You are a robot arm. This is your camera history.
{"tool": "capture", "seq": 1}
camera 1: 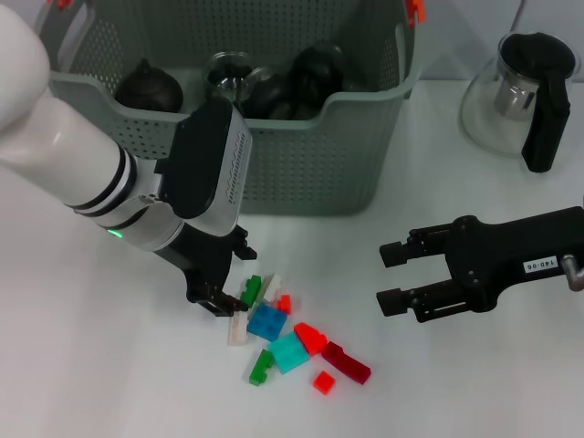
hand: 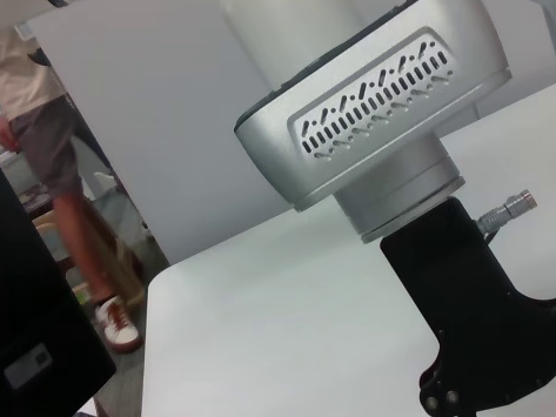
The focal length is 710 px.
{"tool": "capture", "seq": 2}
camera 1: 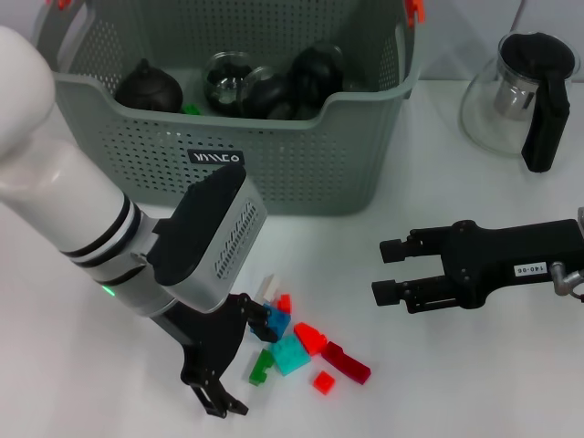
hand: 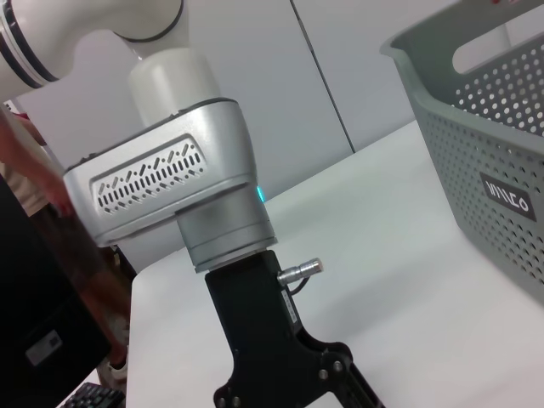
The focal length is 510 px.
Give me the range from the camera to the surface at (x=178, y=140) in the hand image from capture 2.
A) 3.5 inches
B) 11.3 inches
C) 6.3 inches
B) 11.3 inches
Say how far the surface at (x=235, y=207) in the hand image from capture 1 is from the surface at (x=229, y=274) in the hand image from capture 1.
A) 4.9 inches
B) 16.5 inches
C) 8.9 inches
A) 4.9 inches
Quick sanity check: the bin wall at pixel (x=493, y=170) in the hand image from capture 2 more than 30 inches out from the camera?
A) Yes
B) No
B) No
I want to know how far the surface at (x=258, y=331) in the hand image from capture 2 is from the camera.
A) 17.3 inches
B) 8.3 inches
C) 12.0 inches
C) 12.0 inches
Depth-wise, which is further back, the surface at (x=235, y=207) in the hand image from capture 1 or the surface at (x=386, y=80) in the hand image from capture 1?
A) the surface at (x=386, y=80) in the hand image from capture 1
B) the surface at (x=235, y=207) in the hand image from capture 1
B) the surface at (x=235, y=207) in the hand image from capture 1
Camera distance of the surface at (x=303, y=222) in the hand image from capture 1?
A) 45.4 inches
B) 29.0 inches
B) 29.0 inches
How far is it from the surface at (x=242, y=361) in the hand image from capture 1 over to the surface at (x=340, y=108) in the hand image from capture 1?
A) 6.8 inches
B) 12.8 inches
B) 12.8 inches
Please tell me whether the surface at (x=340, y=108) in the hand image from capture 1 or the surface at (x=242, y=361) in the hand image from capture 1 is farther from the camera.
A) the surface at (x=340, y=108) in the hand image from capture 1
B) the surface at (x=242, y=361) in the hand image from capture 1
B) the surface at (x=242, y=361) in the hand image from capture 1
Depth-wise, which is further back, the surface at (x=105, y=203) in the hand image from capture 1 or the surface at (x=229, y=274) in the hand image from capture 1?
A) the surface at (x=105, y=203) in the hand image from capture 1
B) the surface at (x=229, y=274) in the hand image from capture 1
A) the surface at (x=105, y=203) in the hand image from capture 1
